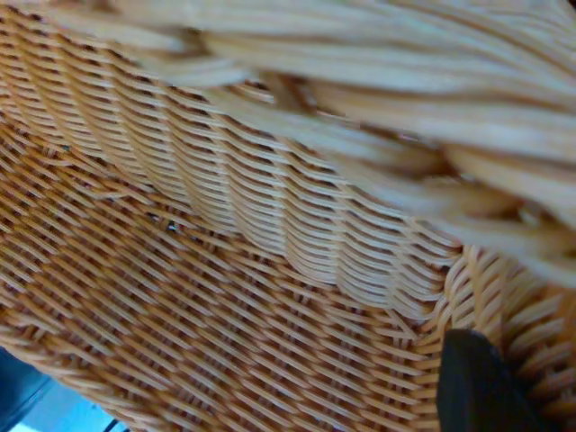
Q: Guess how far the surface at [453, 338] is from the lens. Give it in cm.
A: 11.4 cm.
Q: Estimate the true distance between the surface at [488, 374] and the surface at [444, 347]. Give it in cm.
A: 1.3 cm.
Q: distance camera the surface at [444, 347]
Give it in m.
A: 0.114 m.
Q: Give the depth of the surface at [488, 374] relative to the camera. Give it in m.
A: 0.103 m.
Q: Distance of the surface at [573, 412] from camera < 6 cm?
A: No.
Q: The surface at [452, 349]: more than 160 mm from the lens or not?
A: No.
